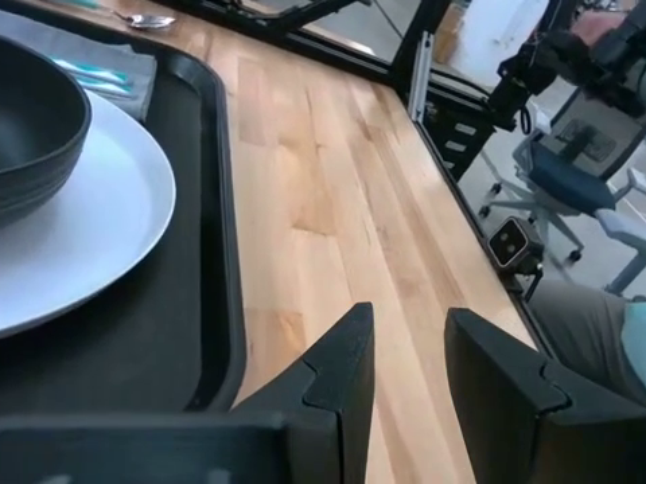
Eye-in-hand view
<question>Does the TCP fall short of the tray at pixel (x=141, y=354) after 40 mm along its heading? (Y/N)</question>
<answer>Y.</answer>
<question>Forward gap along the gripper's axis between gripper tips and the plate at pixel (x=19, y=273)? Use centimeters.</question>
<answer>9.7 cm or so.</answer>
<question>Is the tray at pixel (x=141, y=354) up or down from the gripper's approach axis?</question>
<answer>In the gripper's frame, pointing straight at the tray at pixel (x=141, y=354) requires the gripper to move down.</answer>
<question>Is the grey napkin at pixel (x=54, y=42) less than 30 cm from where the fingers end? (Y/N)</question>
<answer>N.</answer>
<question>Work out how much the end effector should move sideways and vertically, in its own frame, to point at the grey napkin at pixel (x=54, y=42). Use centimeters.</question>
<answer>The gripper should go 25.9 cm left and 8.9 cm up.</answer>
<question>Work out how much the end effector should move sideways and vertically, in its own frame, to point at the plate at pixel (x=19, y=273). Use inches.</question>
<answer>The alignment correction needed for the plate at pixel (x=19, y=273) in the end effector's frame is 7.2 in left and 1.2 in down.</answer>
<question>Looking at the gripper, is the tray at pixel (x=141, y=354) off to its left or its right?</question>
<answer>Left for the tray at pixel (x=141, y=354).</answer>
